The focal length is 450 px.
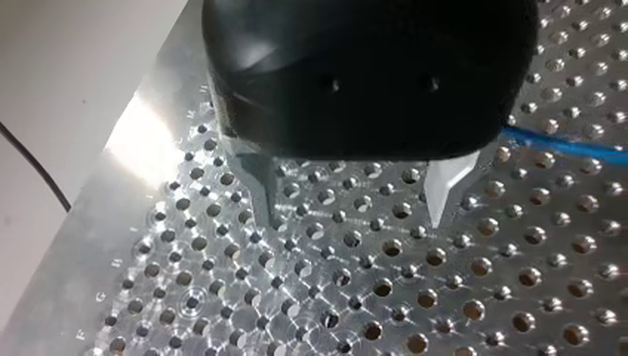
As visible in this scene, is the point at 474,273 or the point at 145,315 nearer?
the point at 474,273

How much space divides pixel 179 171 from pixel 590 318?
0.729 feet

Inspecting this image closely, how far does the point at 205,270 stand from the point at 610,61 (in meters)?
0.241

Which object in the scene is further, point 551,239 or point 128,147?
point 128,147

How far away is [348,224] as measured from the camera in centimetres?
23.0

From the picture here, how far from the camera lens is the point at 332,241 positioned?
228 millimetres

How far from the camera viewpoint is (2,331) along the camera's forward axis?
24.6cm

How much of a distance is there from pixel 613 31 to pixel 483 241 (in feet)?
0.470

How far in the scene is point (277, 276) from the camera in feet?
0.742

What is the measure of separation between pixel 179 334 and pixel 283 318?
5.3 cm

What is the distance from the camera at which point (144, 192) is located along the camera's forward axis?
26.8cm

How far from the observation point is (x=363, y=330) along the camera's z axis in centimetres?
20.6

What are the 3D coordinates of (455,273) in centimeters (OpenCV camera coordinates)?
(6.4, 4.0, 21.0)

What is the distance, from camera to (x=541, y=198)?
0.216 m

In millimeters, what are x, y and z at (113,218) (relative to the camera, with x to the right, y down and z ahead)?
(-120, 18, 264)

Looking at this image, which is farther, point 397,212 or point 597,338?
point 397,212

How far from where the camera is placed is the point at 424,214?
8.83 inches

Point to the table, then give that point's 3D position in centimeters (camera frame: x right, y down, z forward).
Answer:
(215, 297), at (-5.2, 5.5, 22.8)
